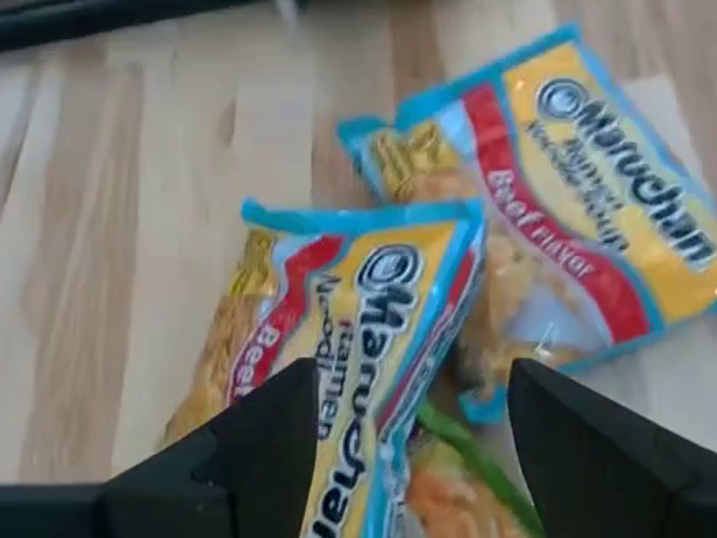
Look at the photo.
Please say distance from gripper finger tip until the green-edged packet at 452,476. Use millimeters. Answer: Estimated at 71 millimeters.
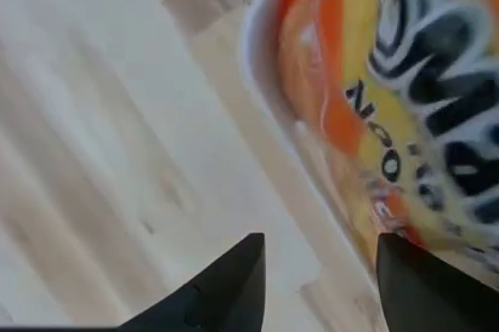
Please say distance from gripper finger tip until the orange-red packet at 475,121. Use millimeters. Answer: Estimated at 58 millimeters.
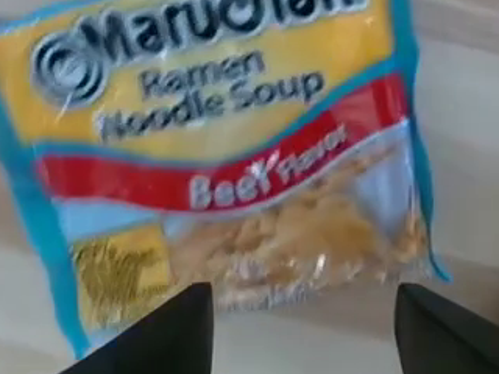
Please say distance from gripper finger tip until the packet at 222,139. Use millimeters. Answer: Estimated at 67 millimeters.
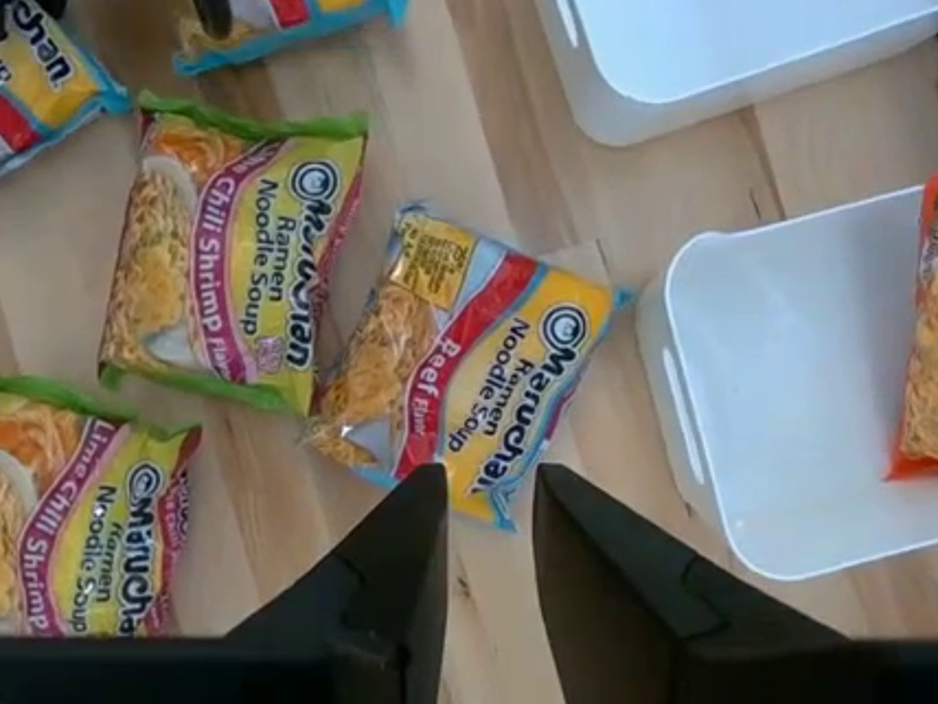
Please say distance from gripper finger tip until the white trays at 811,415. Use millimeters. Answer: Estimated at 297 millimeters.
